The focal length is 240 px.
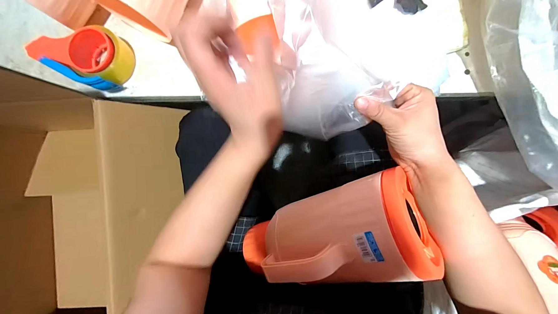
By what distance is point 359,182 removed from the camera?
0.306 meters

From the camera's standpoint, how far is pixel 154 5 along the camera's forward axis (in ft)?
1.170

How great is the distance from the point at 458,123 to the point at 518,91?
55.8 cm

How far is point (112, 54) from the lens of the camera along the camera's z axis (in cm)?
42.2

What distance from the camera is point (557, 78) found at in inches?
14.09

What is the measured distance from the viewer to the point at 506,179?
520 mm

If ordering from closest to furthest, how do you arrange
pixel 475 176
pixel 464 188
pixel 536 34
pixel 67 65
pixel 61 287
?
pixel 464 188, pixel 536 34, pixel 67 65, pixel 475 176, pixel 61 287

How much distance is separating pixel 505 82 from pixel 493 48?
0.056 metres

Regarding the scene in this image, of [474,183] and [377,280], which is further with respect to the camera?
[474,183]

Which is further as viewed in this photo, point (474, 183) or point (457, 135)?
point (457, 135)

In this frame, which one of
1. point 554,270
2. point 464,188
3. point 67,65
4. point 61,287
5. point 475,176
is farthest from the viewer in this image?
point 61,287

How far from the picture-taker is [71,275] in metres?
0.815

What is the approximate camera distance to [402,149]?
0.918 feet

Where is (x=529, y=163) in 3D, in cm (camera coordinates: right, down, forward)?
(42.8, 1.0, 40.4)

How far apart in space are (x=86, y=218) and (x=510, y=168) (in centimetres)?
127.9

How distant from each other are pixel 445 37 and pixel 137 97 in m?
0.572

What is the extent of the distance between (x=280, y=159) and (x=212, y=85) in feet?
2.855

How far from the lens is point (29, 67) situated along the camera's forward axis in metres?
0.487

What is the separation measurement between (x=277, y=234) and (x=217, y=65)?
254 mm

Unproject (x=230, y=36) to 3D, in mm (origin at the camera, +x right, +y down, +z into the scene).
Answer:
(-47, -118, 231)

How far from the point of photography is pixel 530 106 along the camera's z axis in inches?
14.12

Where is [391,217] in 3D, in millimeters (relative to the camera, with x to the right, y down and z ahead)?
(120, 65, 253)

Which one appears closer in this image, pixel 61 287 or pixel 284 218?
pixel 284 218
